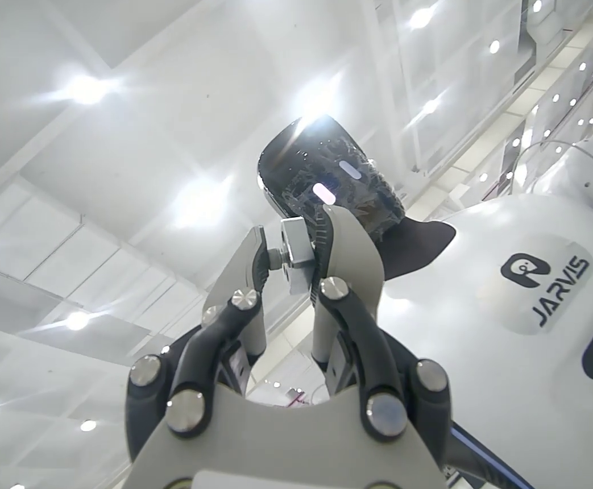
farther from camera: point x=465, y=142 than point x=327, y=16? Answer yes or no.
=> yes
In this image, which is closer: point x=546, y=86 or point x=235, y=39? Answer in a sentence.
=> Point x=235, y=39 is nearer the lens.
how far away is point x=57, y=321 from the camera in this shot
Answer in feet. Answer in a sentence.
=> I'd estimate 11.3 feet.
